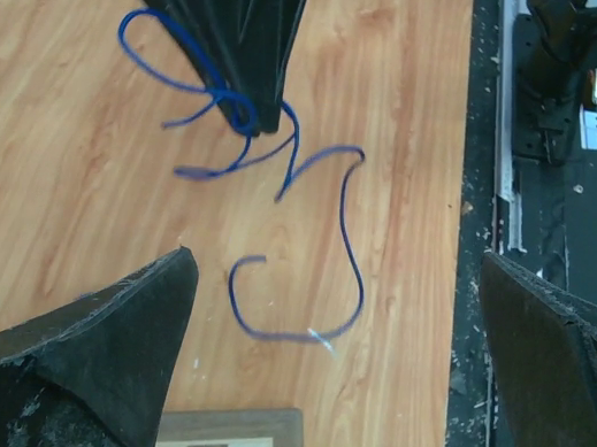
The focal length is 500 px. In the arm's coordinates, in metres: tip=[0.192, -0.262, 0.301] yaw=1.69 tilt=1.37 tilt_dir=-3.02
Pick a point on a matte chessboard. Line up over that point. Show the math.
Matte chessboard: pixel (227, 441)
Going straight down, the gripper lands at: (334, 389)
Gap right in the picture ≈ -0.078 m
Gap up in the picture ≈ -0.041 m
Picture right, in the arm's axes = (cos(yaw), sin(yaw)) = (cos(1.69), sin(1.69)) = (-0.119, 0.993)
Picture up, in the arm's axes = (-sin(yaw), cos(yaw)) = (-0.993, -0.119)
Move = gap right · picture right + gap up · picture up = -0.078 · (-0.119, 0.993) + (-0.041) · (-0.993, -0.119) = (0.050, -0.073) m
New position = tip + move = (0.192, -0.262) + (0.050, -0.073) = (0.242, -0.335) m
Distance to move = √(0.050² + (-0.073)²) = 0.088 m
Lined up before the move (within 0.02 m)? 0.088 ≥ 0.02, so no
